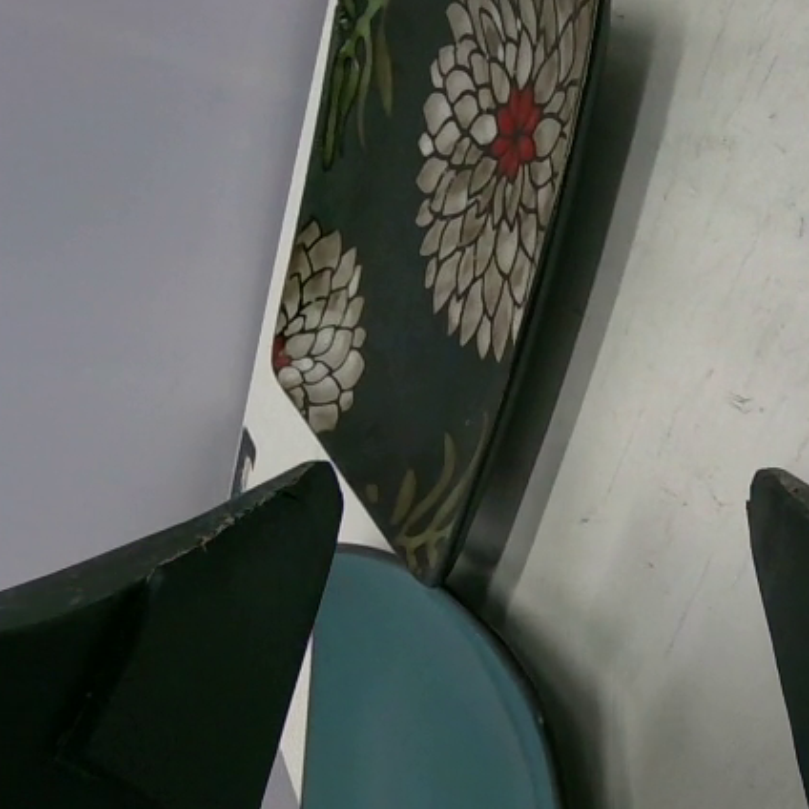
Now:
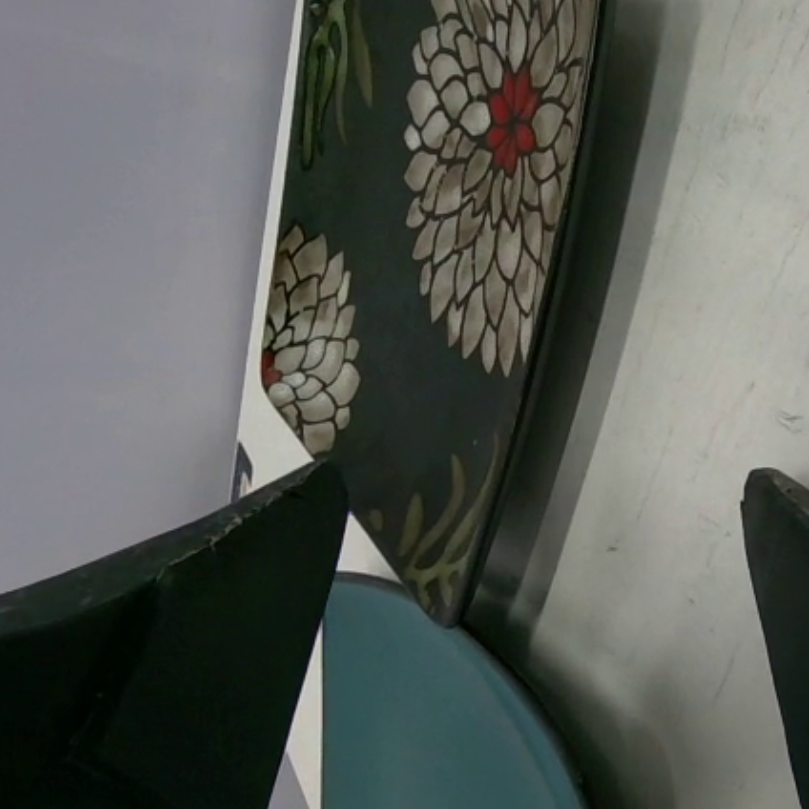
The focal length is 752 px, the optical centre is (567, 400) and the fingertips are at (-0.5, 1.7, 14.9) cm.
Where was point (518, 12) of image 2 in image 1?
[525, 36]
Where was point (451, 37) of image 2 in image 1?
[466, 55]
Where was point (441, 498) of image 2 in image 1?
[433, 473]
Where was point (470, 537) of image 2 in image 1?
[456, 507]
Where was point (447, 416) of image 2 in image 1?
[442, 399]
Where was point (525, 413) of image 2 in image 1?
[510, 396]
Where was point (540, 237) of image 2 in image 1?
[535, 236]
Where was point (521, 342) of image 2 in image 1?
[512, 330]
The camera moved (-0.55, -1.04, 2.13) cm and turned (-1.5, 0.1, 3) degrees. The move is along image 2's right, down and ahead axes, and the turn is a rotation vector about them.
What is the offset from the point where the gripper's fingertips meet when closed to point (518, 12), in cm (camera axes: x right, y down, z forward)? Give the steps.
Same point in image 1: (525, 36)
Lens distortion: small, but the shift is too small to rely on once the turn is undone
Estimated depth: about 20.4 cm
Right of the camera = (x - centre x) * depth / focal length = (518 - 567) * 20.4 / 752 = -1.3 cm
Down from the camera = (y - centre y) * depth / focal length = (12 - 400) * 20.4 / 752 = -10.5 cm
From the fingertips = (right, down, depth) - fingertips = (-1.3, -10.5, 20.4) - (-0.5, 1.7, 14.9) = (-0.8, -12.2, 5.5) cm
Between the fingers? no
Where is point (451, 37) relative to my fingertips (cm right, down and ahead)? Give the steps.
Same point in image 1: (466, 55)
Lens distortion: small
Corrected for the turn = (466, 55) rotated by (1.5, -0.1, -3) degrees = (445, 37)
Parallax in x = 445 - 451 = -6 px, too small to triangulate
Estimated depth: about 23.7 cm
Right of the camera: about -3.7 cm
Down from the camera: about -11.6 cm
From the fingertips = (right, down, depth) - fingertips = (-3.7, -11.6, 23.7) - (-0.5, 1.7, 14.9) = (-3.2, -13.3, 8.8) cm
Between the fingers? no
